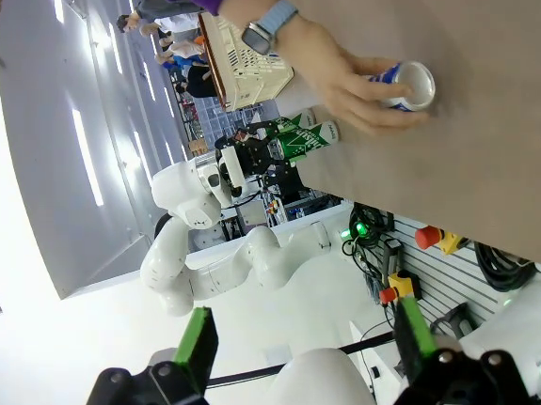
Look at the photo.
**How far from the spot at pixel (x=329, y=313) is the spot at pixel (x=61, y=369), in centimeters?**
It comes to 165.0 cm.

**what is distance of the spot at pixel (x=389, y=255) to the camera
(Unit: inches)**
It's 32.9 in away.

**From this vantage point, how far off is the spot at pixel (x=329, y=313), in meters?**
About 1.596 m.

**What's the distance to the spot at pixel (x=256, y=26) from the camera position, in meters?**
The spot at pixel (x=256, y=26) sits about 0.340 m away.

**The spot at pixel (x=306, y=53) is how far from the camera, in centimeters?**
About 34.8 cm.

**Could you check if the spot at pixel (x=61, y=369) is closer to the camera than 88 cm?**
No

